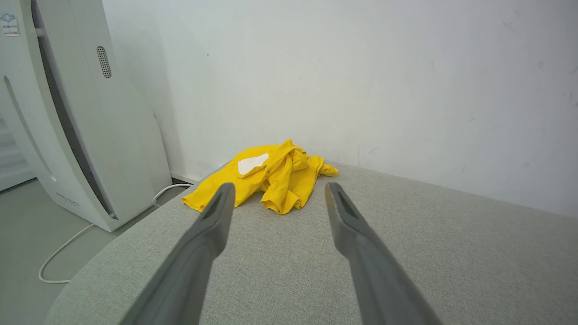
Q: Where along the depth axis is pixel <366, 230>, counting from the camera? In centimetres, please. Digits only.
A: 7.4
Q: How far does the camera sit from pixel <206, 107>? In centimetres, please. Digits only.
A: 82.8
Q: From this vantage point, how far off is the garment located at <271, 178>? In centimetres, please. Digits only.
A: 37.4
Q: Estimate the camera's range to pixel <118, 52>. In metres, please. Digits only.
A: 0.883
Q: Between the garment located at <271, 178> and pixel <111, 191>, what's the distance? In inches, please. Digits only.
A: 27.1
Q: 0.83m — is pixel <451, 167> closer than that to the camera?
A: Yes.
